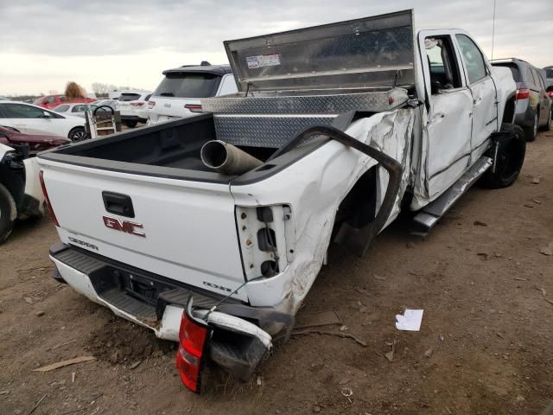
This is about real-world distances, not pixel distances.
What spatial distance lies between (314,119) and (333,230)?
0.94 meters

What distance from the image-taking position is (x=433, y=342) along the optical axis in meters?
2.82

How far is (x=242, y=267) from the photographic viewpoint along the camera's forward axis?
2.21 m

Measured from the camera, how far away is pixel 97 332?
3.17m

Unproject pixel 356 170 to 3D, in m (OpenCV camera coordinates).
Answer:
(0.50, -0.23, 2.67)

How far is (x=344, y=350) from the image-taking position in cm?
281

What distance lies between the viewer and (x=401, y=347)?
2.80 m

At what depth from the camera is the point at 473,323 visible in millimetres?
2994

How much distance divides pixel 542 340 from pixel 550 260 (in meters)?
1.32

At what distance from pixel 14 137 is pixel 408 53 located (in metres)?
6.85

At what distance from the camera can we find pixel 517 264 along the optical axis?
12.4ft

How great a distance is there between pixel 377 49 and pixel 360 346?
2.49m

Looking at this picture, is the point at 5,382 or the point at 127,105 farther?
the point at 127,105

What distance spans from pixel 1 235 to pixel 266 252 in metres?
4.52

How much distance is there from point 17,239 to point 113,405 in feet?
12.7

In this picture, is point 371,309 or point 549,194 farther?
point 549,194

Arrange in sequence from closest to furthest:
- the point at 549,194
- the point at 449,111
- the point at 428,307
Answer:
the point at 428,307 → the point at 449,111 → the point at 549,194

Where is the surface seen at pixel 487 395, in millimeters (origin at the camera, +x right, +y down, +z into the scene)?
(1165, 1037, 2357)

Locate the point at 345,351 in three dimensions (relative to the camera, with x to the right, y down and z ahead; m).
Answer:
(0.45, 0.94, 2.80)

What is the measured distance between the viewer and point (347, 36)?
3854 mm

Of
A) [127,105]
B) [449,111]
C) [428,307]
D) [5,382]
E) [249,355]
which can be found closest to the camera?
[249,355]

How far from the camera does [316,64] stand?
13.6ft
